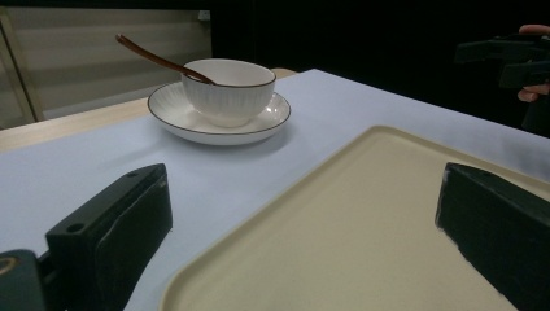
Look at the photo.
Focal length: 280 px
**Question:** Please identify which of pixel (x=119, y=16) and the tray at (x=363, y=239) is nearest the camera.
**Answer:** tray at (x=363, y=239)

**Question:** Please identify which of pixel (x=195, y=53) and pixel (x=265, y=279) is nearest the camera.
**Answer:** pixel (x=265, y=279)

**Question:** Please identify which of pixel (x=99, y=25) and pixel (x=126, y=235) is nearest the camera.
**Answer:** pixel (x=126, y=235)

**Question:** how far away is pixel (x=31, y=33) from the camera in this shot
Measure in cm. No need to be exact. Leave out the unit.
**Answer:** 113

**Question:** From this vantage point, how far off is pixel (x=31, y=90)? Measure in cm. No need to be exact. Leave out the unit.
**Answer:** 119

